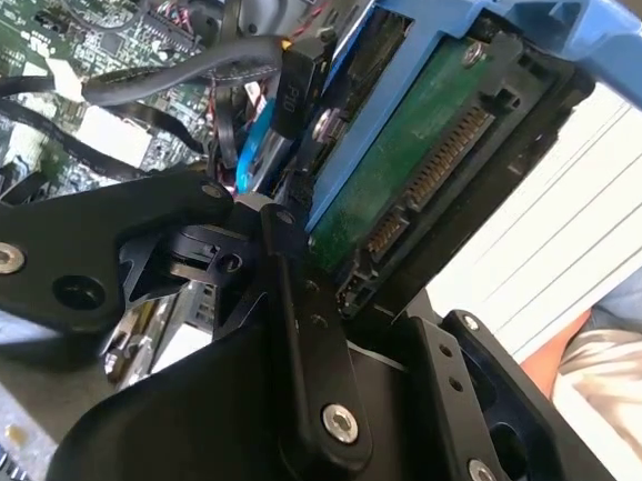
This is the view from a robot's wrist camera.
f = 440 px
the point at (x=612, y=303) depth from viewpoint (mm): 700
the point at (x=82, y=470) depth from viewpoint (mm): 49
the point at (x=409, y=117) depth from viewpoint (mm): 107
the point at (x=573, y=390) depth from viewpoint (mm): 632
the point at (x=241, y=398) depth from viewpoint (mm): 68
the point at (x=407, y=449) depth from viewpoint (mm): 76
